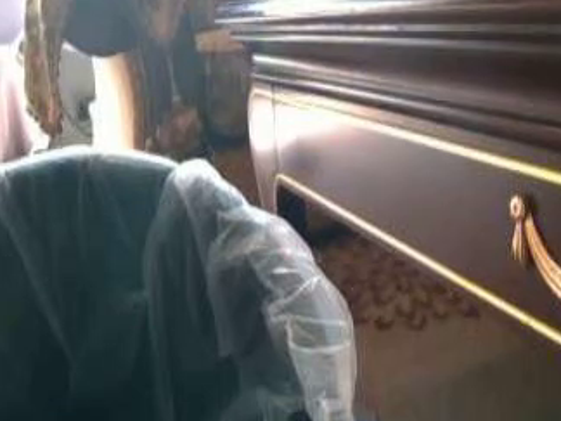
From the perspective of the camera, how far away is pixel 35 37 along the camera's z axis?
1.200 meters

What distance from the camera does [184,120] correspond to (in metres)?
1.256

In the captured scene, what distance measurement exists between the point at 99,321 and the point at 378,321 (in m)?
0.992

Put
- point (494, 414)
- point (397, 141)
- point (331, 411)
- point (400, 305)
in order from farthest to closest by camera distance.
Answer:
point (400, 305)
point (494, 414)
point (397, 141)
point (331, 411)

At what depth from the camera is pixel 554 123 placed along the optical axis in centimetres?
39.0

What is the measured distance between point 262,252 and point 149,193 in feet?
0.174

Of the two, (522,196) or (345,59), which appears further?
(345,59)

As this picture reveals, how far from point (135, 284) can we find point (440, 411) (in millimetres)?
771

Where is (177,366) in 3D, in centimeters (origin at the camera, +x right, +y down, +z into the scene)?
(-4.3, 4.9, 23.7)

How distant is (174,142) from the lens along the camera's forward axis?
4.151ft

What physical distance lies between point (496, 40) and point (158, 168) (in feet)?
0.936

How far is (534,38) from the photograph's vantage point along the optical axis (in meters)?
0.380

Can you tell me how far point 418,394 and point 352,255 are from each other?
549mm

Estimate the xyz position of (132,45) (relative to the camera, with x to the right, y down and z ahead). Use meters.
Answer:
(-0.320, -0.267, 1.254)

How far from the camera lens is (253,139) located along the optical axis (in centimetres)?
95.0

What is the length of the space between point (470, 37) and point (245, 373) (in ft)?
1.005

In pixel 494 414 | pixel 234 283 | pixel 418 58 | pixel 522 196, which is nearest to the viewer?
pixel 234 283

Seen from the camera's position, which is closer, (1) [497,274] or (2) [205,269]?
(2) [205,269]

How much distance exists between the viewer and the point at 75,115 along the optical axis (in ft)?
9.150

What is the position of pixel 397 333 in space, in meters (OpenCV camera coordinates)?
(0.237, 0.186, 1.123)

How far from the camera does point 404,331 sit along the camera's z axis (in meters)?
1.129

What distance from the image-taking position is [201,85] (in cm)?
130.1

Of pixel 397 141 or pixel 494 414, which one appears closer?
pixel 397 141
